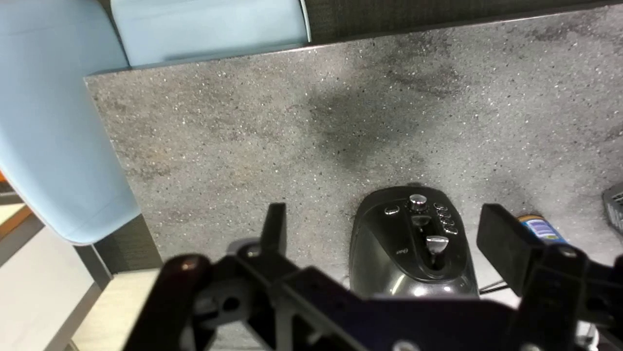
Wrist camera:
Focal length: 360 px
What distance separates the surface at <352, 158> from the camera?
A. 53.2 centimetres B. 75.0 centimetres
A
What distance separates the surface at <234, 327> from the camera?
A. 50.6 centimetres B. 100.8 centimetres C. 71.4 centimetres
C
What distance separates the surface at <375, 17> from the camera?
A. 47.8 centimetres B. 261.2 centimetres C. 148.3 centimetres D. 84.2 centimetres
A
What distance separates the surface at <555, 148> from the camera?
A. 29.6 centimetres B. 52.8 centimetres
B
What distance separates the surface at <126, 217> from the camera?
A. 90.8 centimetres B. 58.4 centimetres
B
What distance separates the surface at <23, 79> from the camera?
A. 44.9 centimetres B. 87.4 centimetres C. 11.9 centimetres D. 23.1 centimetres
A
